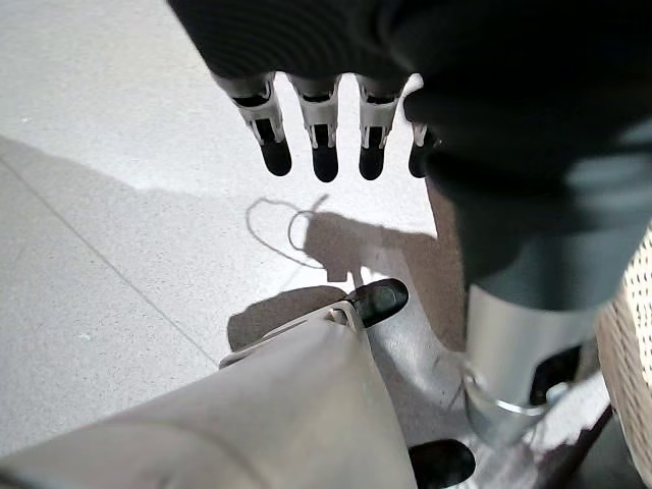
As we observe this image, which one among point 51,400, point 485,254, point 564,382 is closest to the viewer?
point 485,254

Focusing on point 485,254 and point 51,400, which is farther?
point 51,400

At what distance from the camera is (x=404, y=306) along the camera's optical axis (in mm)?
552

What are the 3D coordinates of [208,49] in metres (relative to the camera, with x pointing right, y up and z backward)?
(-0.027, 0.041, -0.064)

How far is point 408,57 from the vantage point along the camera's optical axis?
54mm

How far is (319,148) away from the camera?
0.467ft

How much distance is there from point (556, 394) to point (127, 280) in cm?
66.6

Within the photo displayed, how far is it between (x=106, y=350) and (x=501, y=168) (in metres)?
0.710

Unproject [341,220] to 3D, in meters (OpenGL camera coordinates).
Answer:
(0.014, 0.047, -0.588)

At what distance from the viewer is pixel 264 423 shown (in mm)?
113

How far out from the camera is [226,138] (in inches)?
23.67

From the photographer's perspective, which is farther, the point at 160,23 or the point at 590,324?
the point at 160,23

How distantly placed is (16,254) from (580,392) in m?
1.074

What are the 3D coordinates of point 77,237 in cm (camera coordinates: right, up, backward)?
(-49.8, 1.4, -58.5)

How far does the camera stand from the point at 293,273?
577mm

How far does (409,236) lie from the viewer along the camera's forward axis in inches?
22.77

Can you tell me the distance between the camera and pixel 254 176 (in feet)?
1.954

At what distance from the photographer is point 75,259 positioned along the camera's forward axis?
22.95 inches

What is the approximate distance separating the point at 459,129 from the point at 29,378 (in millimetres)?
822

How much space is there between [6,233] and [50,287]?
147mm

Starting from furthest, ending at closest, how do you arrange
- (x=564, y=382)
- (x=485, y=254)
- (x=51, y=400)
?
1. (x=51, y=400)
2. (x=564, y=382)
3. (x=485, y=254)

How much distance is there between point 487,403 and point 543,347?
0.051 metres

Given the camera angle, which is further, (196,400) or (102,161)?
(102,161)
